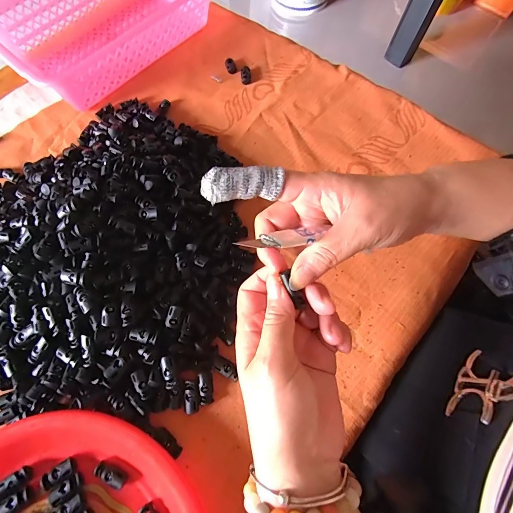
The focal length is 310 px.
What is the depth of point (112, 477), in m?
0.264
